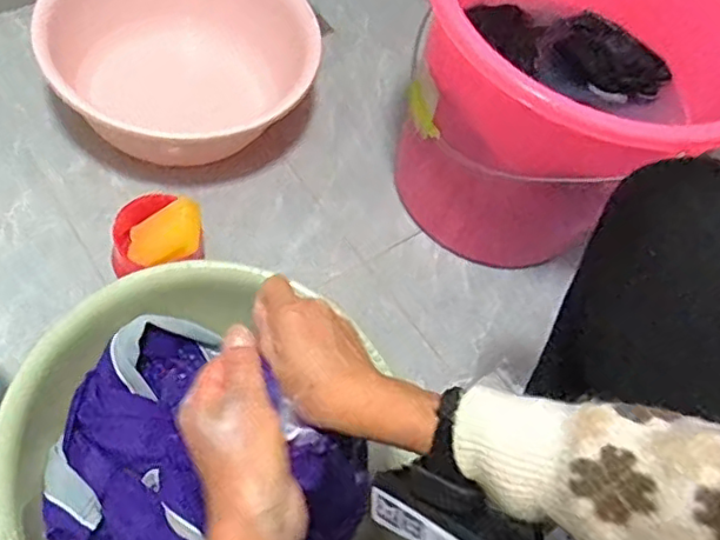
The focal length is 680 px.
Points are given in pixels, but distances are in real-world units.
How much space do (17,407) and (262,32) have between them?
23.42 inches

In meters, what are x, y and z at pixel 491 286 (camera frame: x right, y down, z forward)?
(0.161, 0.018, 0.896)

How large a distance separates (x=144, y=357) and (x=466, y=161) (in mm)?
398

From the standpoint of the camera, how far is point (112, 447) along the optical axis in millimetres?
641

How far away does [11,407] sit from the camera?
1.776 ft

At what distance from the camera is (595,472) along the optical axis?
0.344m

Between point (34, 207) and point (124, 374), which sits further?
point (34, 207)

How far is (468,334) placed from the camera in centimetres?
85.7

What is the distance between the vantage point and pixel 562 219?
2.569 ft

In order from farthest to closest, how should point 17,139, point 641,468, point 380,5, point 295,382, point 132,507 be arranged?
point 380,5 → point 17,139 → point 132,507 → point 295,382 → point 641,468

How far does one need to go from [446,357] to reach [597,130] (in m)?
0.328

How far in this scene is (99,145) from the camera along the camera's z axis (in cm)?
83.5

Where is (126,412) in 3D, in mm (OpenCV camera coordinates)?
(-233, 140, 658)

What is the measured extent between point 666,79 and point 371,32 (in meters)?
0.448

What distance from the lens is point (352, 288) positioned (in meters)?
0.846

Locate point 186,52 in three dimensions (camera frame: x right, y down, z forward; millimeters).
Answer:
(-240, -301, 890)

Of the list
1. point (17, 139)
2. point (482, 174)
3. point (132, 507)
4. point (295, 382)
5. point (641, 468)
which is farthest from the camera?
point (17, 139)

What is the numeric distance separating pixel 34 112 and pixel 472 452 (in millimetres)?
762

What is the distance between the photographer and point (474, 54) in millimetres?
636

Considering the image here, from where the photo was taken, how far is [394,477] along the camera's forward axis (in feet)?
1.296

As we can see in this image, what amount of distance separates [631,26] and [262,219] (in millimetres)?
505

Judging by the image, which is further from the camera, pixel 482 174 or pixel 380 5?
pixel 380 5

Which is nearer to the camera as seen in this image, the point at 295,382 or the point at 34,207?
the point at 295,382
